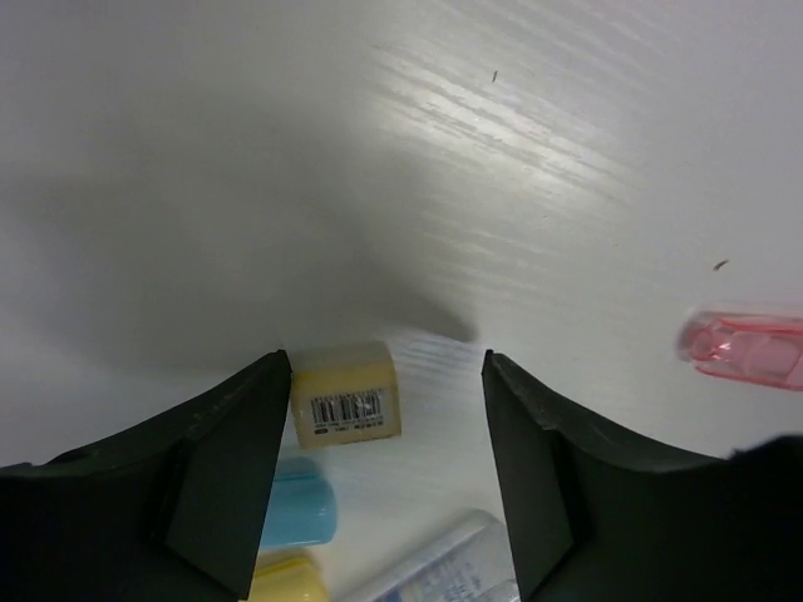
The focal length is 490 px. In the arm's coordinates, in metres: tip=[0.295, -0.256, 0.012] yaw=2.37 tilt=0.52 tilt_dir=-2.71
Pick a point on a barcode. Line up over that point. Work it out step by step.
Barcode: pixel (360, 406)
Going straight down, the gripper lands at: (380, 353)
Gap right in the picture ≈ -0.008 m
Gap up in the picture ≈ -0.013 m
Picture right, in the arm's axes = (cos(yaw), sin(yaw)) = (cos(2.37), sin(2.37)) = (-0.717, 0.697)
Picture up, in the arm's axes = (-sin(yaw), cos(yaw)) = (-0.697, -0.717)
Move = gap right * picture right + gap up * picture up = -0.008 * (-0.717, 0.697) + (-0.013) * (-0.697, -0.717) = (0.015, 0.004) m
Goal = tip + move = (0.295, -0.256) + (0.015, 0.004) = (0.310, -0.252) m
Length of the move = sqrt(0.015^2 + 0.004^2) = 0.016 m
Lined up to begin with (within 0.02 m)? 0.016 < 0.02, so yes
